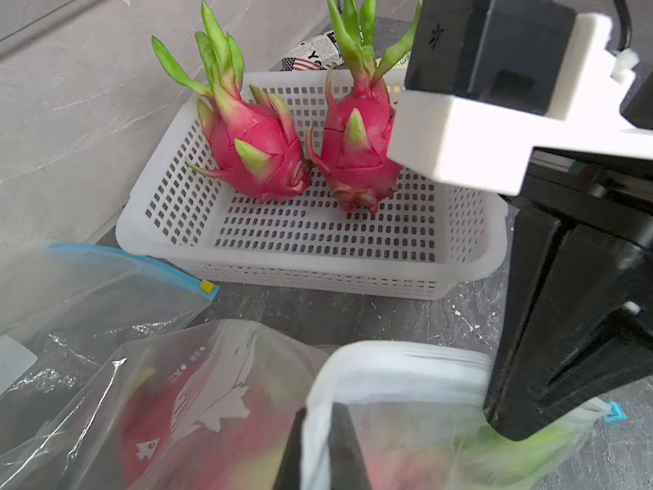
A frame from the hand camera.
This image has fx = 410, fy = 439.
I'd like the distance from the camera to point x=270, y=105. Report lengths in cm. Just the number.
49.7
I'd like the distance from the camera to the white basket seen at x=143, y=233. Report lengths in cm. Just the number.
39.2
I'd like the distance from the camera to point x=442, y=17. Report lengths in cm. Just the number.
10.3
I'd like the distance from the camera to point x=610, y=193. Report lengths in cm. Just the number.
13.3
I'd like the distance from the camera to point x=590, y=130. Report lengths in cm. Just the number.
10.5
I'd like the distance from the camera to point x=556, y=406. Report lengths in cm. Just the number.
14.7
